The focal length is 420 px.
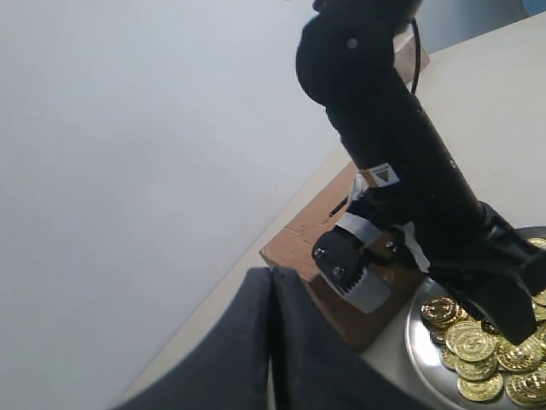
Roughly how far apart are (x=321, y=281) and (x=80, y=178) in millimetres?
434

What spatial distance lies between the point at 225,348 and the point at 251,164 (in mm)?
764

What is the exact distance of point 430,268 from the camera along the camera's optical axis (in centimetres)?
29.3

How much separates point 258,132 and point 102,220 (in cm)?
34.0

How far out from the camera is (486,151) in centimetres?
59.4

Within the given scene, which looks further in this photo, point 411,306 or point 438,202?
point 411,306

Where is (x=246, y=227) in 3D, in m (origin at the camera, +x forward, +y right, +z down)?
(0.826, -0.051, 0.082)

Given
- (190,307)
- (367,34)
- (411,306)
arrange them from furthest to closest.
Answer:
(190,307) > (411,306) > (367,34)

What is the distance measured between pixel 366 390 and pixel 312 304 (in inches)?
1.24

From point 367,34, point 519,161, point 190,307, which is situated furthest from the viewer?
point 190,307

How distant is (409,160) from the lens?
0.261m

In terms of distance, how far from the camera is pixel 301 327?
0.276 ft

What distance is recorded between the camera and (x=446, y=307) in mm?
415

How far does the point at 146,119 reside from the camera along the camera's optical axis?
716 mm

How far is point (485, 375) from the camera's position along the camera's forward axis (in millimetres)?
342

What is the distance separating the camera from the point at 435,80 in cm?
91.7

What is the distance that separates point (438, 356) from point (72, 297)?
1.727 feet

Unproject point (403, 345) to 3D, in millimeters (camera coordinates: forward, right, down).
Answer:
(422, 130, 159)

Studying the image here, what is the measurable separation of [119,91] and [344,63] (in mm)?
539

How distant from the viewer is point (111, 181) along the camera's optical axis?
26.84 inches

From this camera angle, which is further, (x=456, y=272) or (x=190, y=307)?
(x=190, y=307)

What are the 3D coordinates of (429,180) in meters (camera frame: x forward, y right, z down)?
(0.264, 0.098, -0.003)

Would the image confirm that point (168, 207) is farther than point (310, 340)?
Yes
